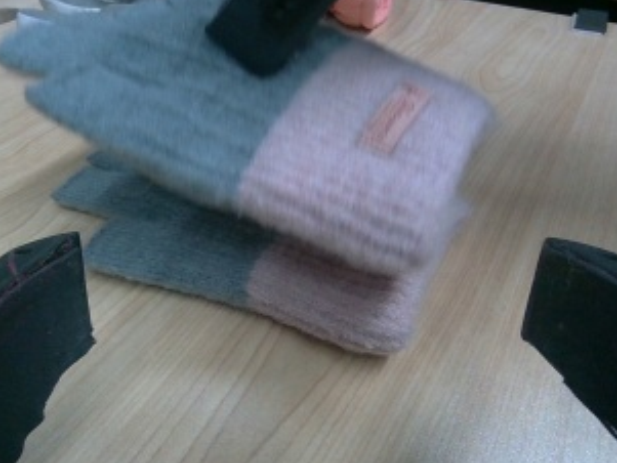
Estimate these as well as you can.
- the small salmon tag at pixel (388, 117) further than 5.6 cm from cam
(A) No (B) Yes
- B
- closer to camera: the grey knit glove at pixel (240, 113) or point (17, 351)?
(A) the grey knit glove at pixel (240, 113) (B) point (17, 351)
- B
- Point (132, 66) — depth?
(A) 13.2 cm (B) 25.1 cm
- A
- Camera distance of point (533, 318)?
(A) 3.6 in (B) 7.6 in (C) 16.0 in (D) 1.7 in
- A
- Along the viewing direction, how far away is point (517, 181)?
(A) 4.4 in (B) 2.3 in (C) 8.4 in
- C
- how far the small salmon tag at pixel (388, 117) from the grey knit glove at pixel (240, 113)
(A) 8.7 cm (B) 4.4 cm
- B
